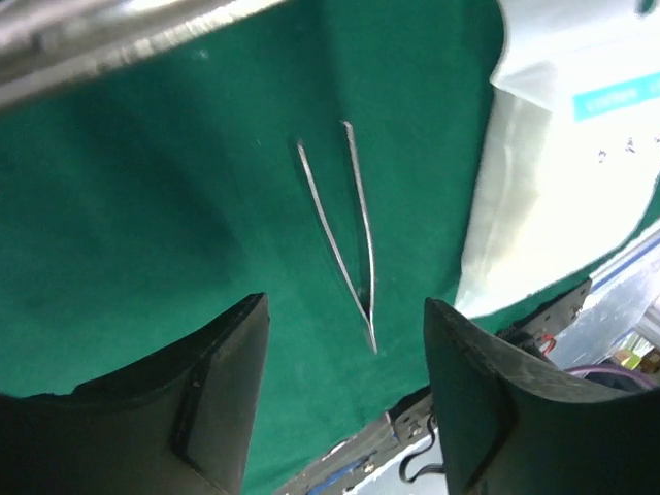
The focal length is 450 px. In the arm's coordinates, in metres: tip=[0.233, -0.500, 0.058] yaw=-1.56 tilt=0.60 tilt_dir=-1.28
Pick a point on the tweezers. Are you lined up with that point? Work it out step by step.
Tweezers: pixel (370, 250)
Spot straight below the gripper: (299, 252)
Offset right in the picture: about 0.031 m
Offset up in the picture: about -0.010 m
Picture right, in the arm's axes = (cos(yaw), sin(yaw)) = (cos(-1.56), sin(-1.56)) = (0.011, -1.000)
Picture up, in the arm's axes = (-sin(yaw), cos(yaw)) = (1.000, 0.011)
Move = offset right * picture right + offset up * picture up = 0.031 * (0.011, -1.000) + (-0.010) * (1.000, 0.011) = (-0.010, -0.031) m
New position = tip + move = (0.233, -0.500) + (-0.010, -0.031) = (0.223, -0.531) m
Distance to move = sqrt((-0.010)^2 + (-0.031)^2) = 0.033 m
Lined up (within 0.02 m)? 0.033 >= 0.02, so no
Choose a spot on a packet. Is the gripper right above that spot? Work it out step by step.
Packet: pixel (574, 155)
Spot straight below the gripper: (299, 252)
Offset right in the picture: about 0.091 m
Offset up in the picture: about 0.034 m
Picture right, in the arm's axes = (cos(yaw), sin(yaw)) = (cos(-1.56), sin(-1.56)) = (0.011, -1.000)
Picture up, in the arm's axes = (-sin(yaw), cos(yaw)) = (1.000, 0.011)
Move = offset right * picture right + offset up * picture up = 0.091 * (0.011, -1.000) + 0.034 * (1.000, 0.011) = (0.035, -0.091) m
New position = tip + move = (0.233, -0.500) + (0.035, -0.091) = (0.268, -0.591) m
Distance to move = sqrt(0.035^2 + (-0.091)^2) = 0.097 m
Lined up (within 0.02 m)? 0.097 >= 0.02, so no
